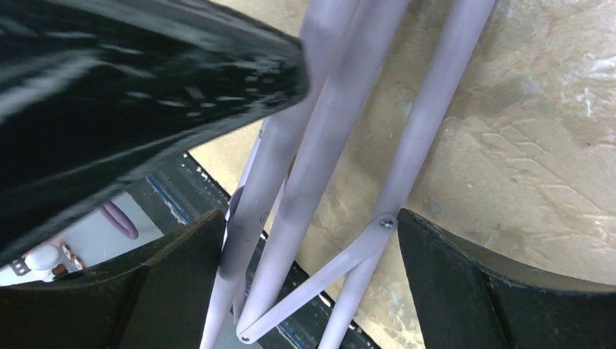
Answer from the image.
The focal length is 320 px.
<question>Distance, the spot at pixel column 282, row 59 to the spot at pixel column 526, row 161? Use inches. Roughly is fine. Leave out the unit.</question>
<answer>5</answer>
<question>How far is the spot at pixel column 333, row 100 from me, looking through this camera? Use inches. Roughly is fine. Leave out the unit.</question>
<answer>5</answer>
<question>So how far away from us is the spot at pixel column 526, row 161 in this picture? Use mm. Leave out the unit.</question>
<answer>129</answer>
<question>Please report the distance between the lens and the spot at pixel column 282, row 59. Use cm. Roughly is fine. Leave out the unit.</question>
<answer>6</answer>
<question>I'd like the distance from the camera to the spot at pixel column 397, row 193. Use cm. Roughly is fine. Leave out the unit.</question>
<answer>14</answer>
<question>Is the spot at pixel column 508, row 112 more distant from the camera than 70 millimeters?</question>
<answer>yes</answer>
